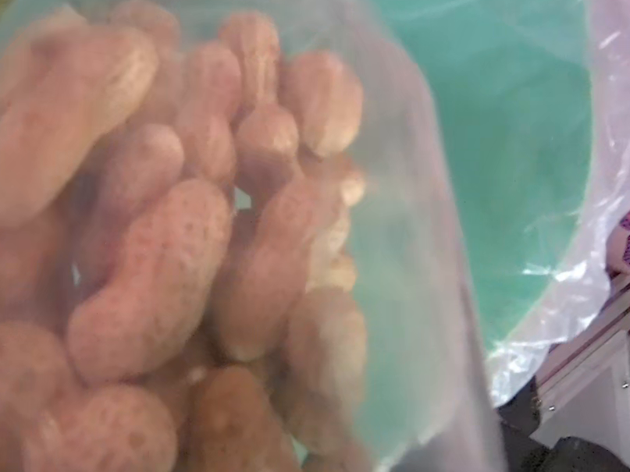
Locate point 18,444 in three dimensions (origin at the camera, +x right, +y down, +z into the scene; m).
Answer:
(-0.029, 0.019, 0.048)

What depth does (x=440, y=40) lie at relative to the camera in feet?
0.633

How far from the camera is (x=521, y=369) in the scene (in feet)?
0.556

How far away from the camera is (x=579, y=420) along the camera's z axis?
0.738m

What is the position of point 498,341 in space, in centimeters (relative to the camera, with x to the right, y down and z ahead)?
(4.9, 2.7, 16.7)

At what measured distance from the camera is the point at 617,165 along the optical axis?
172 millimetres

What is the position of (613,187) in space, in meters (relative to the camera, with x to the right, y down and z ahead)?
(0.084, -0.014, 0.174)

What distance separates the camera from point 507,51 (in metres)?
0.180

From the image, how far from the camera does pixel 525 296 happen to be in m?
0.173

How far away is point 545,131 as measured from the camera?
0.180 meters

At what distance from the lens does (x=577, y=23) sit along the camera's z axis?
0.163 m

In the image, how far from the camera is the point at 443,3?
7.29 inches
